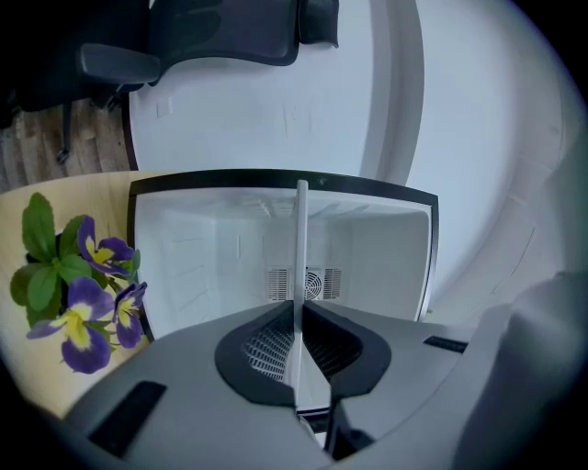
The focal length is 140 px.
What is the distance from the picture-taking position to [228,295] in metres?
0.329

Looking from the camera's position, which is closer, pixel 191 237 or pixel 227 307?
pixel 191 237

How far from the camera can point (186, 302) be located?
0.196 metres

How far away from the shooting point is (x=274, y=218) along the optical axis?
332 mm

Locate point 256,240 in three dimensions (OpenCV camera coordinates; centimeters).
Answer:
(-9.4, 1.3, 33.5)

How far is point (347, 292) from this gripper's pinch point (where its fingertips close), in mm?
307

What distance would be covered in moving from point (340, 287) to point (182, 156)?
2.789 feet

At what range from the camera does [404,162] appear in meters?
0.464

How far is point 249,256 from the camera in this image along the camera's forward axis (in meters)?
0.335

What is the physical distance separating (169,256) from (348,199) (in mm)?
266

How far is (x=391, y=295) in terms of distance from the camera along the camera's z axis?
197mm

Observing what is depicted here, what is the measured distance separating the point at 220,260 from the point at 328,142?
0.598 metres

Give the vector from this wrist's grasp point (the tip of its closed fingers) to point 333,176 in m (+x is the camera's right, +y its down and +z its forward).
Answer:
(0.032, -0.115, 0.028)

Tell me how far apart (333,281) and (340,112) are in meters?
0.639

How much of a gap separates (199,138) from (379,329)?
0.781m

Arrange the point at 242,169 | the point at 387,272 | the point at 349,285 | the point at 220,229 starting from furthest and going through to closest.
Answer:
1. the point at 349,285
2. the point at 220,229
3. the point at 387,272
4. the point at 242,169

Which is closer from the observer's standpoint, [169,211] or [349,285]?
[169,211]

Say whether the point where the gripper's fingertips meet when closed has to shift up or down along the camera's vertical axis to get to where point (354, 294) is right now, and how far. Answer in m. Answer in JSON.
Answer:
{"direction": "down", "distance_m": 0.103}

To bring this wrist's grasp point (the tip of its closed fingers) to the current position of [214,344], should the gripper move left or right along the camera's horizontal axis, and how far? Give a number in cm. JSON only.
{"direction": "left", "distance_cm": 4.6}

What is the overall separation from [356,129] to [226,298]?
78.3 centimetres

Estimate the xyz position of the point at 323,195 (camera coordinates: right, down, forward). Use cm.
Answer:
(3.0, -4.2, 14.0)

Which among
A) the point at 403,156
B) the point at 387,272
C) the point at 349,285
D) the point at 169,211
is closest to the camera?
the point at 169,211

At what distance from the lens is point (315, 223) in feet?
1.124

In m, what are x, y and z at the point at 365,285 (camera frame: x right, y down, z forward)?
(0.162, 0.116, 0.290)

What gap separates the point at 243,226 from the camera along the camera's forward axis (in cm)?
32.9

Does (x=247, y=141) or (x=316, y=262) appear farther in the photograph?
(x=247, y=141)

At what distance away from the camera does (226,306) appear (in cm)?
32.8
